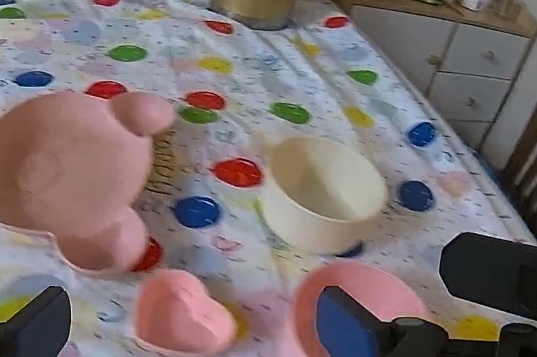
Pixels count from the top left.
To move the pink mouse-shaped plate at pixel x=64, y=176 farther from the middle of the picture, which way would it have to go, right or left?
Left
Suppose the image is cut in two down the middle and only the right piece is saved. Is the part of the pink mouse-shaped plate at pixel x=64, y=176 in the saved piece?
No
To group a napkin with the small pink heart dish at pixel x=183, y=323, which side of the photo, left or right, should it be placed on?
Left
